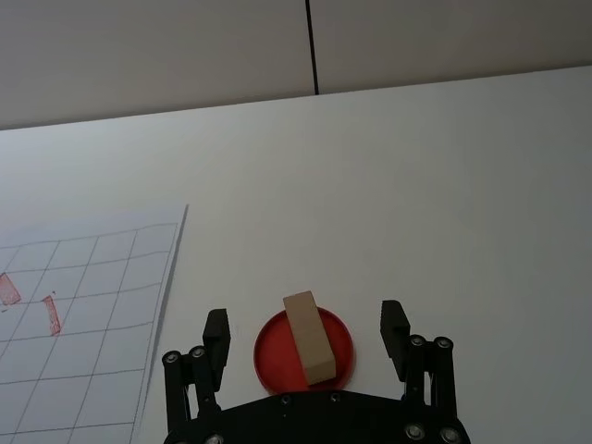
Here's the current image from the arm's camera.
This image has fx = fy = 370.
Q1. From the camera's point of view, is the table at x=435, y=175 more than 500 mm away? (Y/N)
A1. N

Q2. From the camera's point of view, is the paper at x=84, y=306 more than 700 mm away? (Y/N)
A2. N

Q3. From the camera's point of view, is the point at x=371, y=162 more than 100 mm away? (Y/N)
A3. Y

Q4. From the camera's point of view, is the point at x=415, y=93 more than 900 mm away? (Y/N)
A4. N

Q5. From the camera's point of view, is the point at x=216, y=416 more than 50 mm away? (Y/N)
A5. Y

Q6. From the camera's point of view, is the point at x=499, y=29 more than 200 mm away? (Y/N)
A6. Y

